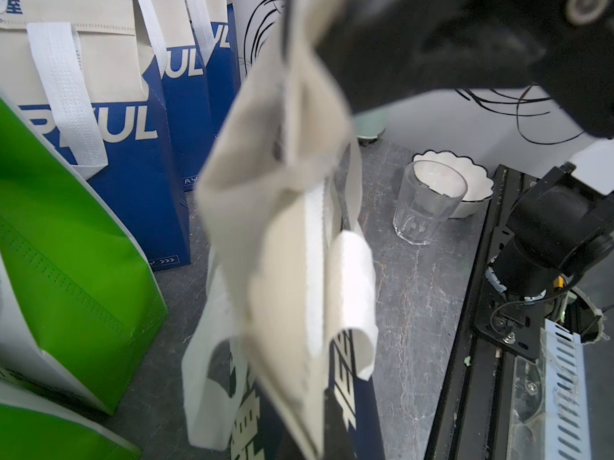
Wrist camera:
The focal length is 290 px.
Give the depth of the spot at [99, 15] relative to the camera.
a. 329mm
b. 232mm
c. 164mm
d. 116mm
b
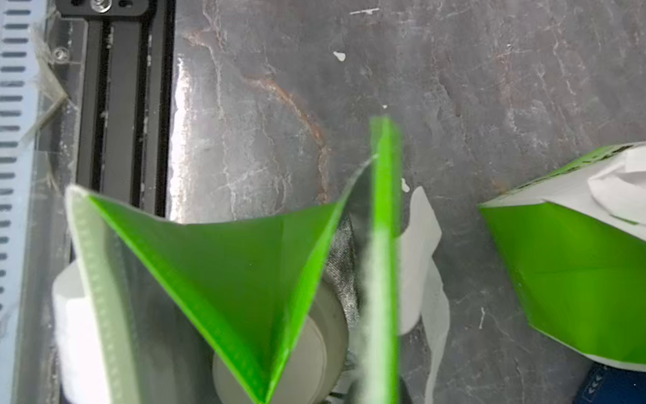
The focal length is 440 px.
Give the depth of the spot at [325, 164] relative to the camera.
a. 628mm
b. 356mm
b
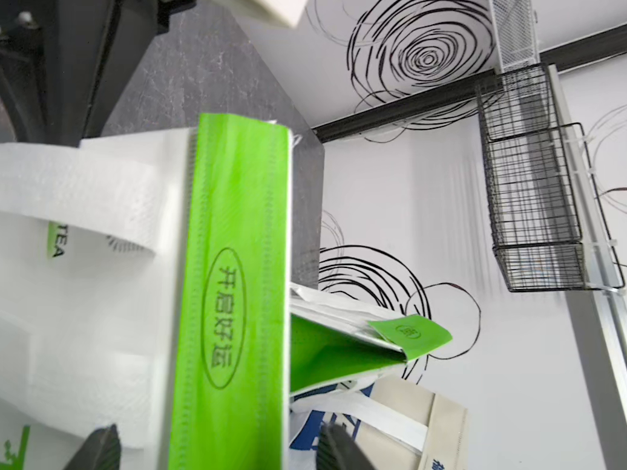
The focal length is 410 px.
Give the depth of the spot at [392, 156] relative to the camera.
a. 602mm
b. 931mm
b
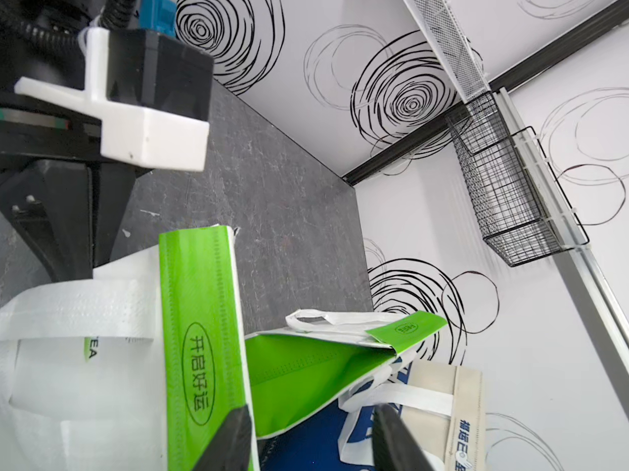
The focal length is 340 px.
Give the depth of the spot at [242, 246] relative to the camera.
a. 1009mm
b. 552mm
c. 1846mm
b
